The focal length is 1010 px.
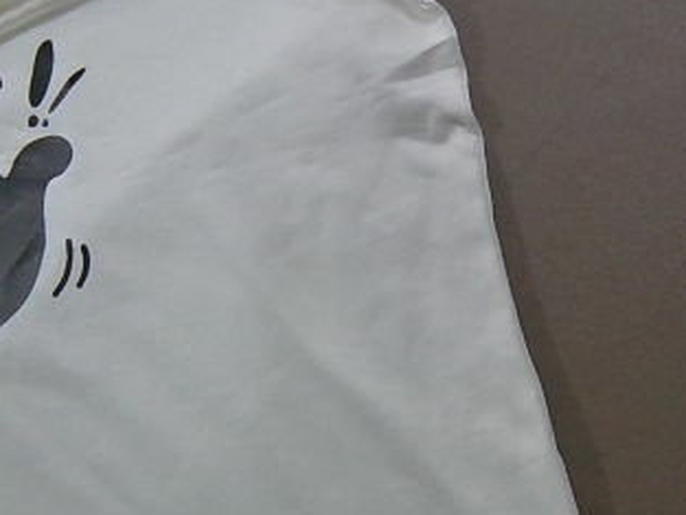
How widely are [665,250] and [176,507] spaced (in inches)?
7.15

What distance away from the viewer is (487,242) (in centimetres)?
32.4

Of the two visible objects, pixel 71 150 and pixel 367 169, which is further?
pixel 71 150

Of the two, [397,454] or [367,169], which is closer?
[397,454]

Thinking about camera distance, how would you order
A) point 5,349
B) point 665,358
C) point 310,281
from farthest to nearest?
point 5,349
point 310,281
point 665,358

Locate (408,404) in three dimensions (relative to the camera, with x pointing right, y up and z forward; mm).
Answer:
(21, -47, 322)

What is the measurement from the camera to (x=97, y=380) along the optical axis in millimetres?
367

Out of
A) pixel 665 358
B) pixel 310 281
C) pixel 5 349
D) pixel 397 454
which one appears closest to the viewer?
pixel 665 358

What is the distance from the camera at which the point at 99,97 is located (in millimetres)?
397

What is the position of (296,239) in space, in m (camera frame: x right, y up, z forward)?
(-0.016, 0.006, 0.351)

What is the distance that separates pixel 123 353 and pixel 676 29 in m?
0.218

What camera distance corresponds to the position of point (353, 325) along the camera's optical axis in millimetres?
336

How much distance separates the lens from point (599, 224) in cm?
31.5

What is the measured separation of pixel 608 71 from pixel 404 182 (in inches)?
3.01

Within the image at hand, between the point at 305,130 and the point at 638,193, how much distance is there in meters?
0.119

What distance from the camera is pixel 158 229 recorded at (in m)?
0.372

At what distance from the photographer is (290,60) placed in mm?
369

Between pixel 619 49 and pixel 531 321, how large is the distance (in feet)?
0.308

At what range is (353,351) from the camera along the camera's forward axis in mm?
334

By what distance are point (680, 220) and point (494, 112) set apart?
7.3 centimetres

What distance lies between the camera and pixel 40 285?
385 mm

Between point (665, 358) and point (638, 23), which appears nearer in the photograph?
point (665, 358)

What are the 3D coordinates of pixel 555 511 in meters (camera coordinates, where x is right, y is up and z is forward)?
(0.062, -0.075, 0.292)
